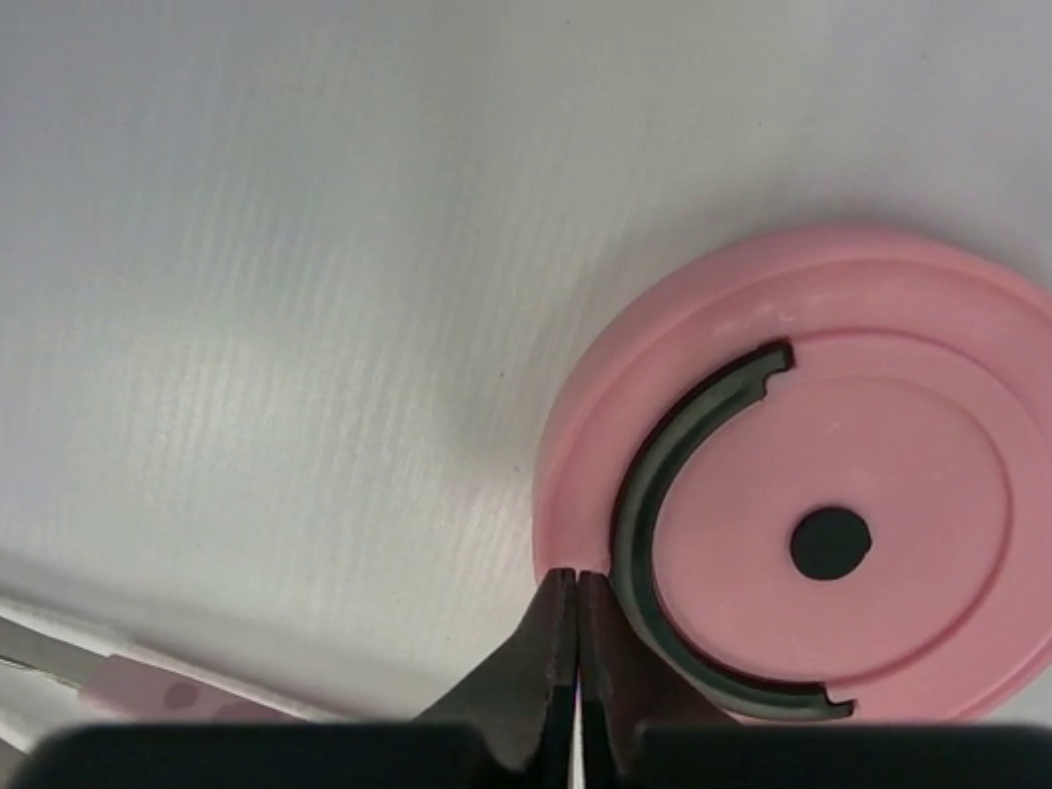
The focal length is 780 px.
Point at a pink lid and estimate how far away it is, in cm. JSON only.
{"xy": [947, 413], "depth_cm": 15.0}
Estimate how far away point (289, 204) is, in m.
0.15
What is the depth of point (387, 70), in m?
0.14
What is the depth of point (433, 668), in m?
0.19
